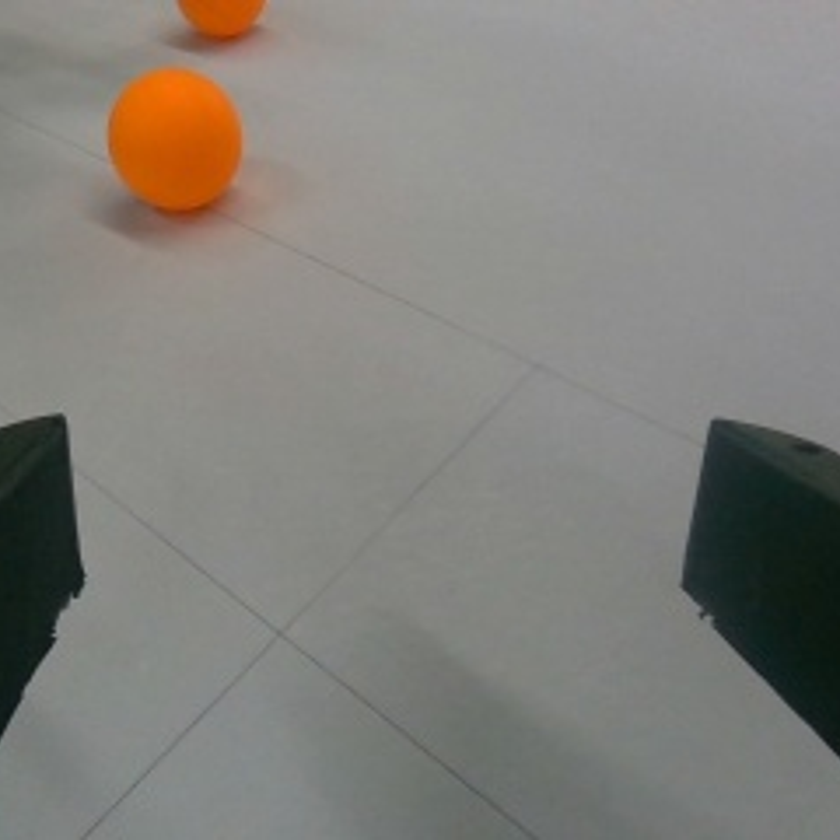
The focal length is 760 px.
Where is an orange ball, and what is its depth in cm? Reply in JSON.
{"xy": [173, 120], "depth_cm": 21.2}
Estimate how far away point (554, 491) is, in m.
0.160
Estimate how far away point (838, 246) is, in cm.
21.4
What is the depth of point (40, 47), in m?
0.335
